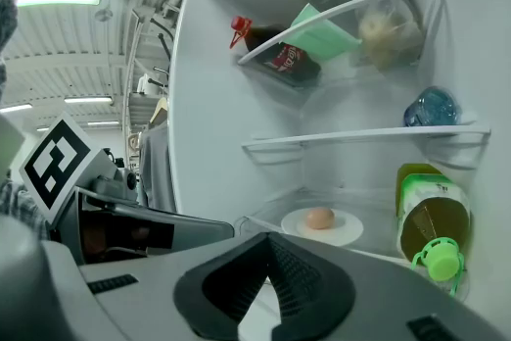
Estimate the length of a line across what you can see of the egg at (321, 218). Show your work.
Real size ~ 5.6 cm
Edge pixels: (304, 218), (334, 218)
Size in the image = 334 - 304 = 30 px
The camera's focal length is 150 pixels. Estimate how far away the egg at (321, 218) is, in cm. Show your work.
Depth = focal length * real size / size in the image = 150 * 5.6 / 30 = 28.0 cm
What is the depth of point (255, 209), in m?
0.365
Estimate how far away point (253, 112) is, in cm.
35.1
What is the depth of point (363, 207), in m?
0.367
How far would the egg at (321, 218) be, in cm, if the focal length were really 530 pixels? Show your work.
Depth = focal length * real size / size in the image = 530 * 5.6 / 30 = 98.9 cm
